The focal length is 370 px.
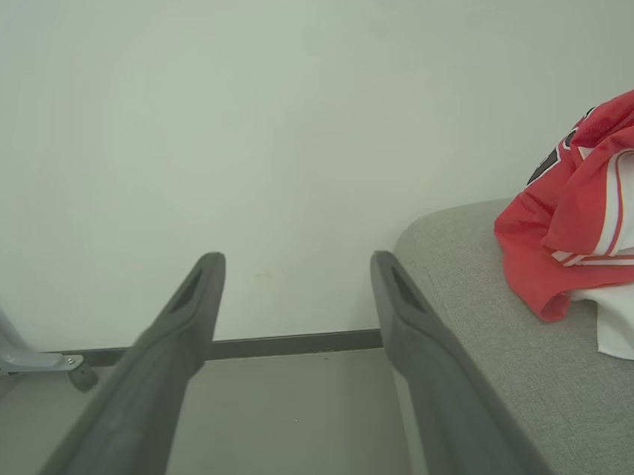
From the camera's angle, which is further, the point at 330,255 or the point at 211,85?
the point at 330,255

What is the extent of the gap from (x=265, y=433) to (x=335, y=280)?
1.018ft

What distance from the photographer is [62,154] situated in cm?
64.4

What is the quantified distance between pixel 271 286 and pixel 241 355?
0.204 metres

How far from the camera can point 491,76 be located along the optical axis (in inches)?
21.66

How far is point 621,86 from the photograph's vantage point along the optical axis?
0.539 m

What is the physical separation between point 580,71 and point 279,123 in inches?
18.00

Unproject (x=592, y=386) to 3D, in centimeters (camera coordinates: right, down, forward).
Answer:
(19.5, 10.5, 24.9)

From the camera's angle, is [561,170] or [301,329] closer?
[561,170]

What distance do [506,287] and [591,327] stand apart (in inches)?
3.23

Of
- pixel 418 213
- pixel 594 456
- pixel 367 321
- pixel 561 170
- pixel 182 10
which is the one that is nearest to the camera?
pixel 594 456

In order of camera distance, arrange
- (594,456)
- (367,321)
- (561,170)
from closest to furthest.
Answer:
1. (594,456)
2. (561,170)
3. (367,321)

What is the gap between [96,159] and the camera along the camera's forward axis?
0.646 meters

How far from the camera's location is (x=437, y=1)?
1.686 feet

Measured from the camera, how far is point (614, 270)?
0.285 metres

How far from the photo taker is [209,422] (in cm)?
68.2

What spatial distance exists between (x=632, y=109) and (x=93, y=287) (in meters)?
0.896

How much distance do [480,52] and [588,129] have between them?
0.968 feet

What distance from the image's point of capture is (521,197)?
37.7 cm

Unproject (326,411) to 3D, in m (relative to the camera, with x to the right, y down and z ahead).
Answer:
(0.019, 0.325, 0.668)

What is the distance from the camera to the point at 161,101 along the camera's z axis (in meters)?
0.596

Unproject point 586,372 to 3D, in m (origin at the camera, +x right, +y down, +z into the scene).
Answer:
(0.197, 0.099, 0.260)

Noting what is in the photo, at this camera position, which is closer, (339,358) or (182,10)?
(182,10)
